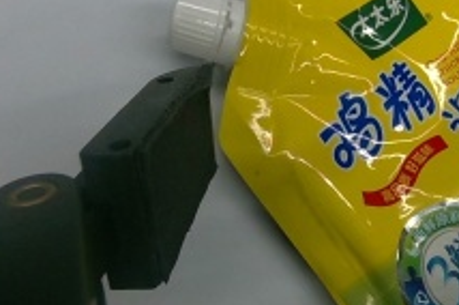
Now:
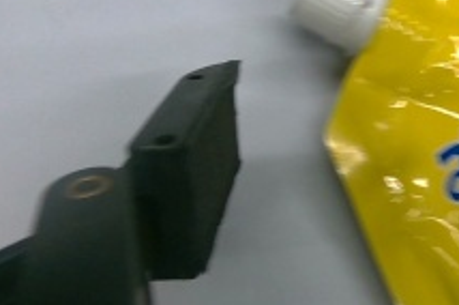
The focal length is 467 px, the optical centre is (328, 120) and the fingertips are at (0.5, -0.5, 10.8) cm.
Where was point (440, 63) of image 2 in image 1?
[306, 62]
